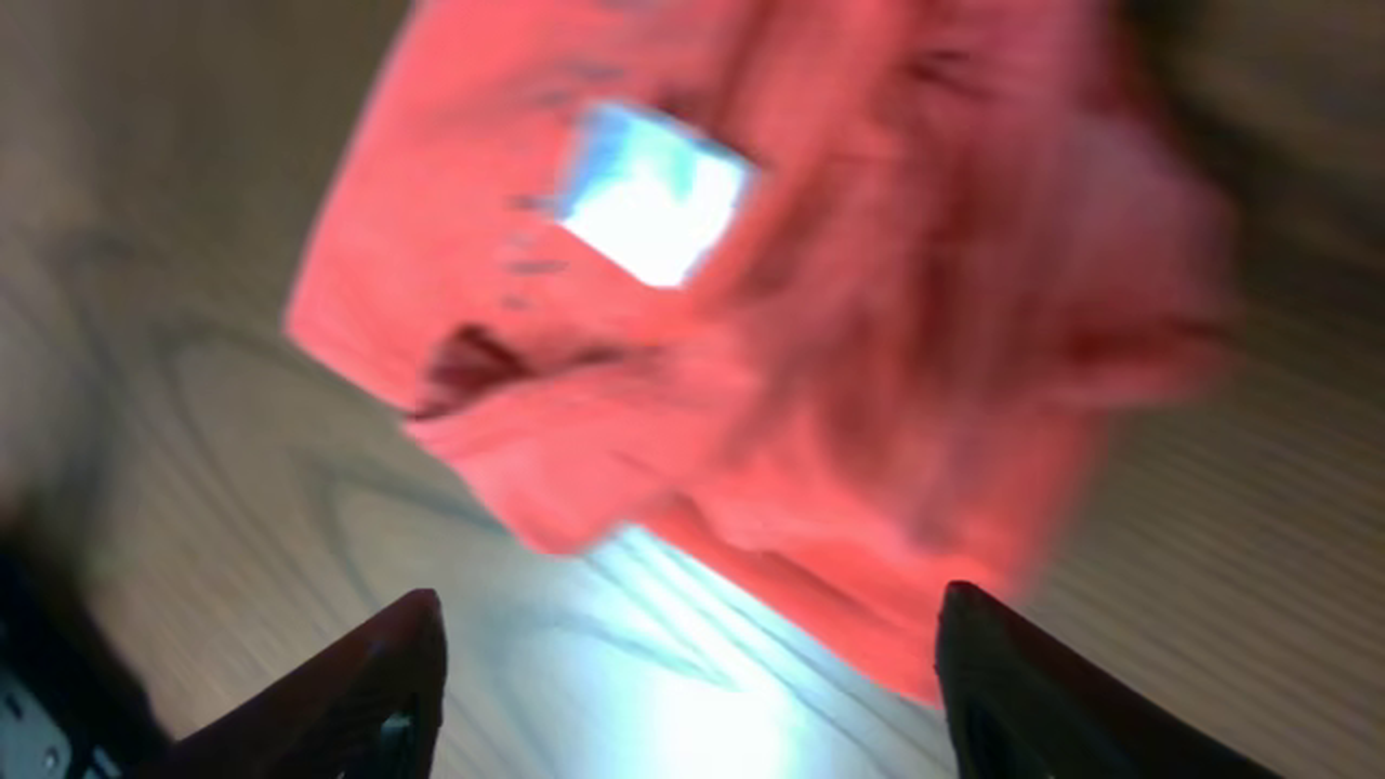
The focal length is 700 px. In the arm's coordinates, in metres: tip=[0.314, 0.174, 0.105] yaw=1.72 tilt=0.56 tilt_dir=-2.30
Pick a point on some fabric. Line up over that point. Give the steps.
Fabric: at (829, 410)
Going straight down, the gripper lands at: (822, 519)
Error right in the image ≈ 0.002 m
Error up in the image ≈ 0.029 m
Image right, in the arm's axes = (cos(yaw), sin(yaw)) = (cos(1.72), sin(1.72)) = (-0.149, 0.989)
Image up, in the arm's axes = (-sin(yaw), cos(yaw)) = (-0.989, -0.149)
Move = error right × image right + error up × image up = 0.002 × (-0.149, 0.989) + 0.029 × (-0.989, -0.149) = (-0.029, -0.002) m
New position = tip + move = (0.314, 0.174) + (-0.029, -0.002) = (0.285, 0.172) m
Distance to move = √((-0.029)² + (-0.002)²) = 0.029 m
Lined up already (within 0.02 m)? 0.029 ≥ 0.02, so no
